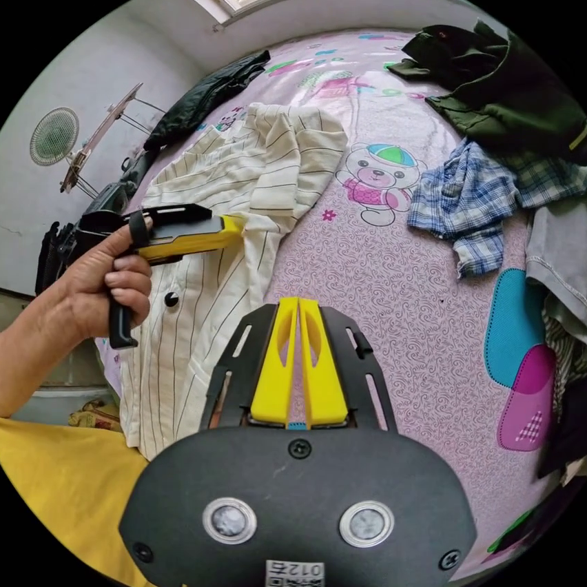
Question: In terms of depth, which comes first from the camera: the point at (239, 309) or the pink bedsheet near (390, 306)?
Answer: The pink bedsheet near (390, 306) is nearer.

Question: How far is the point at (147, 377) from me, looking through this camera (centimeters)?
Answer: I'd say 24.7 cm.

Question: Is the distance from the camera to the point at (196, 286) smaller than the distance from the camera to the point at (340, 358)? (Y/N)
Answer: N

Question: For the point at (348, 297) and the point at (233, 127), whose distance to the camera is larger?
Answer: Probably the point at (233, 127).

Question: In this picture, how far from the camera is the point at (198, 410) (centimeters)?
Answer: Looks like 17.3 cm.

